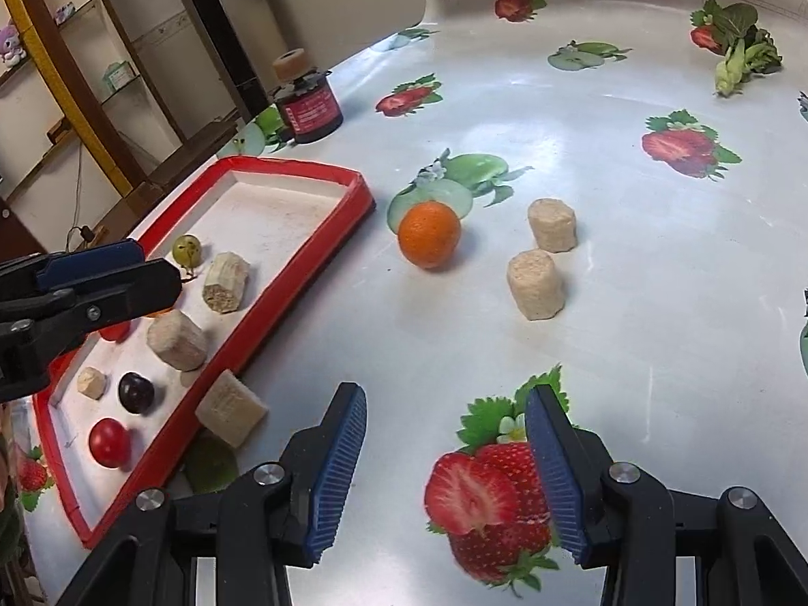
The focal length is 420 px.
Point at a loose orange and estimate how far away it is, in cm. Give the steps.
Location: (430, 234)
Edge pixels: (412, 263), (445, 205)
Size in pixels = √((445 - 412)² + (263 - 205)²) = 67 px
True size ≈ 3.6 cm
Depth = focal length · true size / size in pixels = 420 · 3.6 / 67 = 22.6 cm
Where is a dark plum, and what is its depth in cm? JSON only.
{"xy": [137, 391], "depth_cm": 21.0}
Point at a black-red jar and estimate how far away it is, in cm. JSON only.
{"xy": [307, 107], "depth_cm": 36.3}
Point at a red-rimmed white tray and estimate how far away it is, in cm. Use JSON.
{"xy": [323, 233], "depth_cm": 24.4}
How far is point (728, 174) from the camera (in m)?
0.228
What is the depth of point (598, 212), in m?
0.235
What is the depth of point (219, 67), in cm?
157.9
